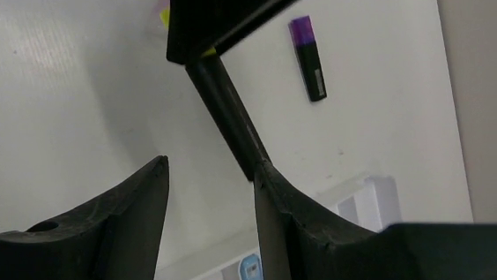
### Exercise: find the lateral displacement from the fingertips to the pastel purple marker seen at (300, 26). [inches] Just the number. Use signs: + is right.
3.8

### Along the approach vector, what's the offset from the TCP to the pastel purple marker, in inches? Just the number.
10.8

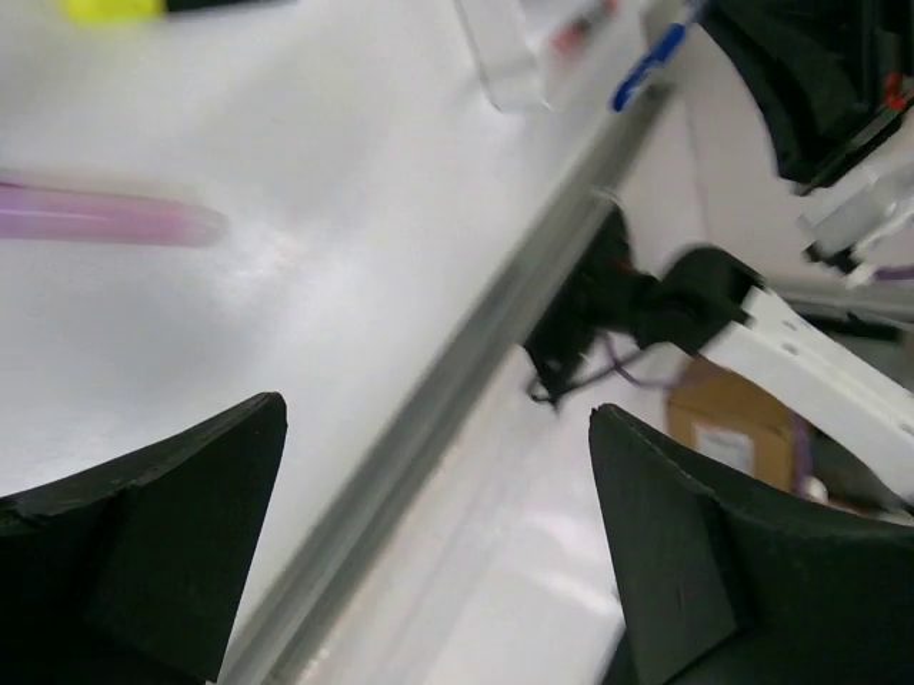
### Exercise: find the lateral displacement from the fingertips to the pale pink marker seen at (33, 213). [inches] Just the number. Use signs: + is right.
-6.0

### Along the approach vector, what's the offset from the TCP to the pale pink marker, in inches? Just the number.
3.4

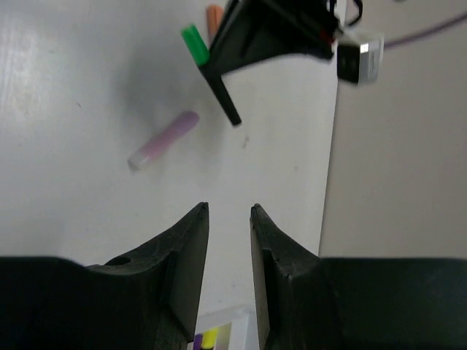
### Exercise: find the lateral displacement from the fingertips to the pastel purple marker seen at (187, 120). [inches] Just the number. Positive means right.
-2.8

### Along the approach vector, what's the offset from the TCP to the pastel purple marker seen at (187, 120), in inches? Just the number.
9.5

